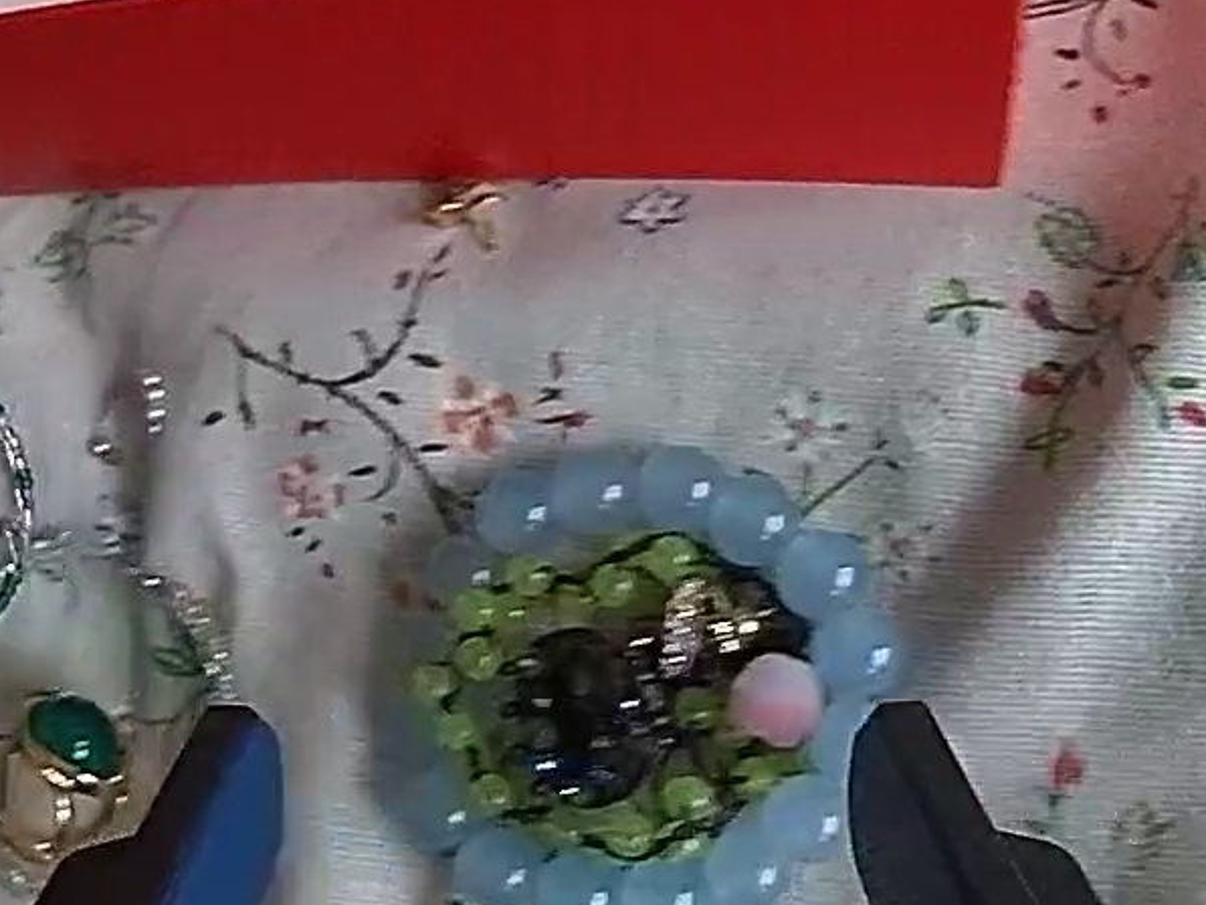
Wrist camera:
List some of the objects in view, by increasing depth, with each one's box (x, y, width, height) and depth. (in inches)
- pink bead: [727, 650, 99, 99]; 6.0 in
- green beaded bracelet: [410, 529, 382, 338]; 6.1 in

